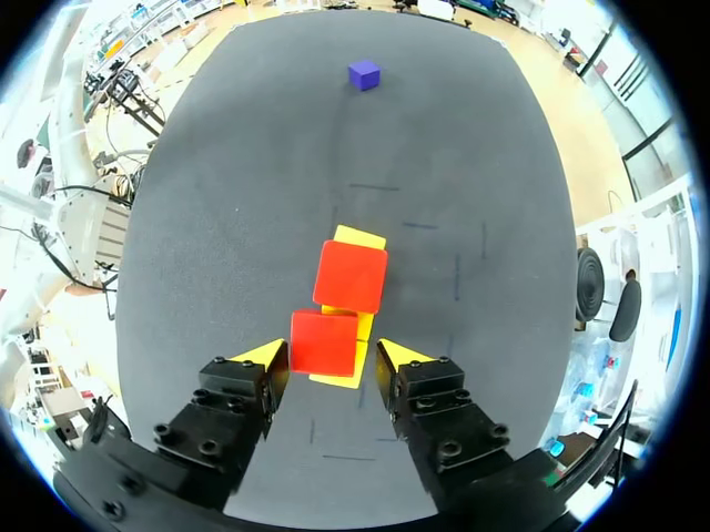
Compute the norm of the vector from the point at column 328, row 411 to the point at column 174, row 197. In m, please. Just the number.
0.326
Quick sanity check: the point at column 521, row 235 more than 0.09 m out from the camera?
yes
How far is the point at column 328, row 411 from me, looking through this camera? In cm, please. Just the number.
20.4
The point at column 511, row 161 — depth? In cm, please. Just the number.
22.4
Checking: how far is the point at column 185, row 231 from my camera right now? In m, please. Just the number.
0.245
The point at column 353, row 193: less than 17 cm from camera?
no
